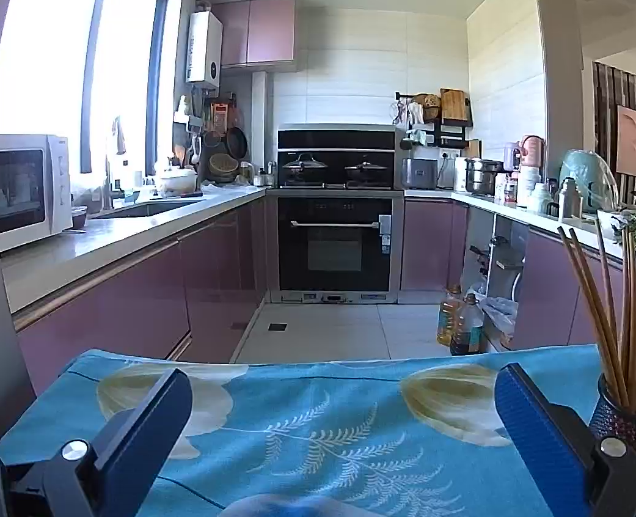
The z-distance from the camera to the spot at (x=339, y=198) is 243.0 cm.
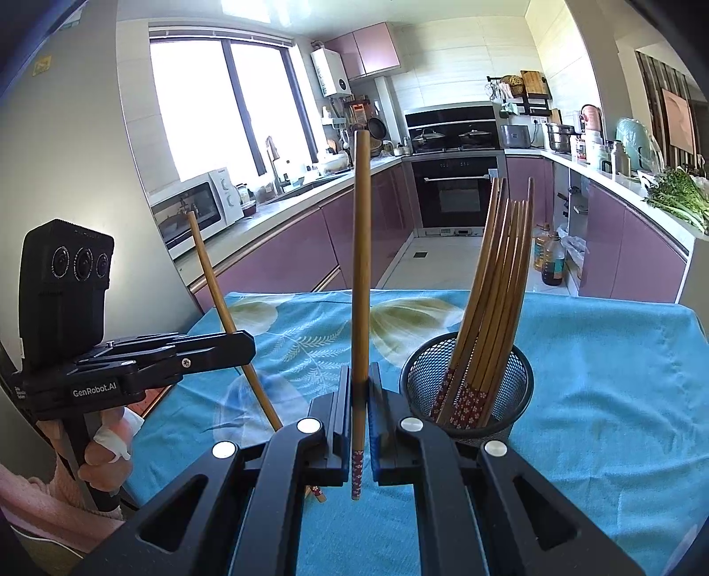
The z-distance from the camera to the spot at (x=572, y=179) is 107.3 cm.
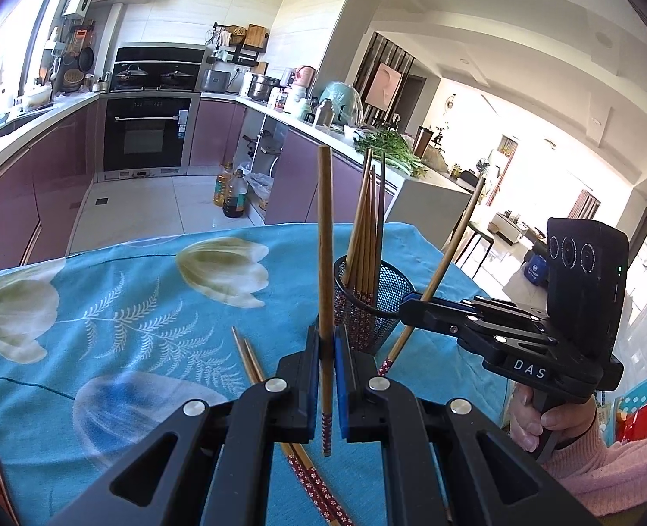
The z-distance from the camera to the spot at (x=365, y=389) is 7.7 cm.
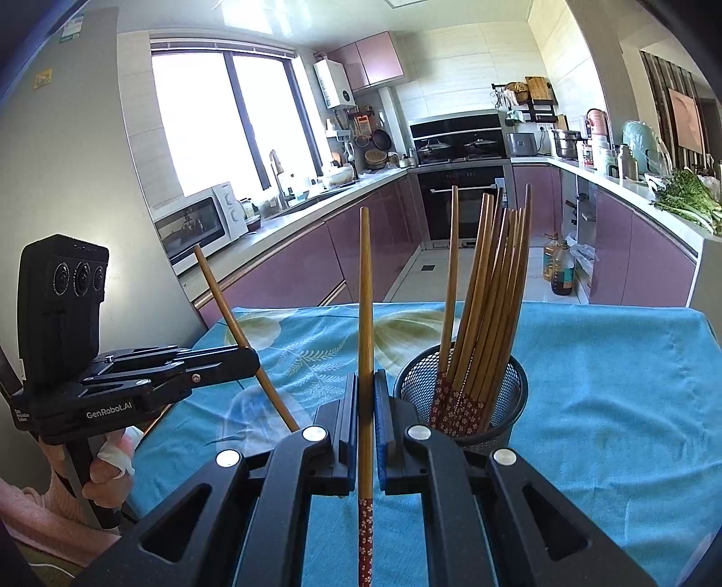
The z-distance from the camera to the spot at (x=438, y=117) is 208.1 cm.
